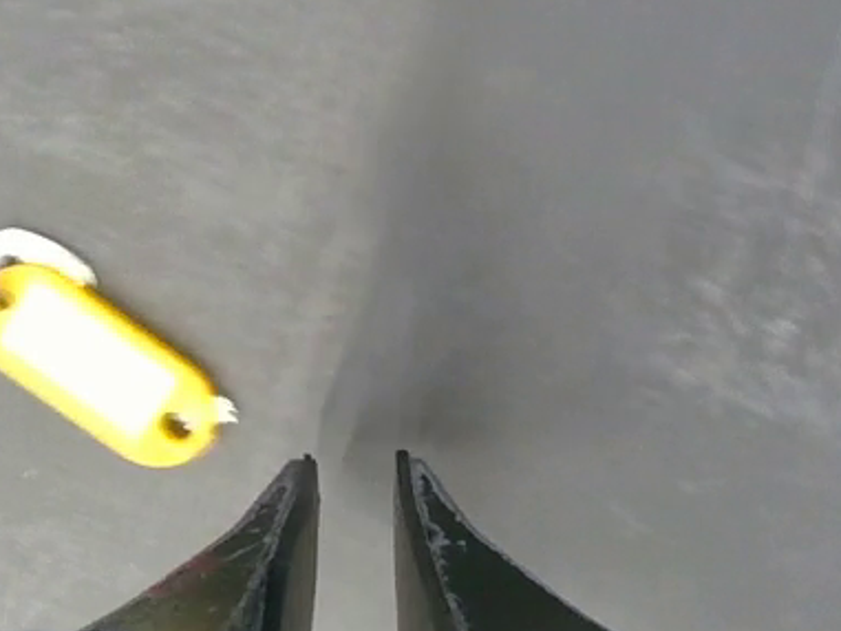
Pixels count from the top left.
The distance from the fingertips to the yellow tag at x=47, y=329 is 0.061 m.
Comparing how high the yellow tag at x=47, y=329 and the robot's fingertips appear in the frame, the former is higher.
